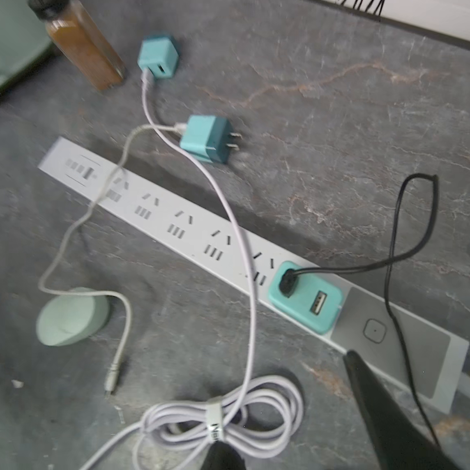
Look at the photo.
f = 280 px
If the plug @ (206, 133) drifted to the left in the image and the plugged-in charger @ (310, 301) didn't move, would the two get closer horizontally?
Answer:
no
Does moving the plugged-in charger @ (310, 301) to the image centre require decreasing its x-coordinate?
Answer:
yes
